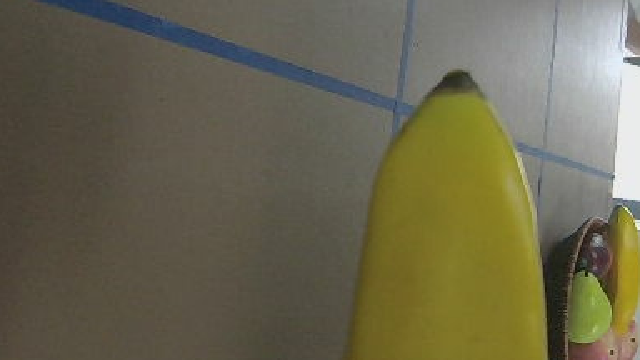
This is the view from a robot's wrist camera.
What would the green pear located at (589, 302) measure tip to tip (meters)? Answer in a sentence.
Along its longest axis, the green pear located at (589, 302) measures 0.082 m.
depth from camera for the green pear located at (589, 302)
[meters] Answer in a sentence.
Relative to the camera, the green pear located at (589, 302) sits at a depth of 0.942 m.
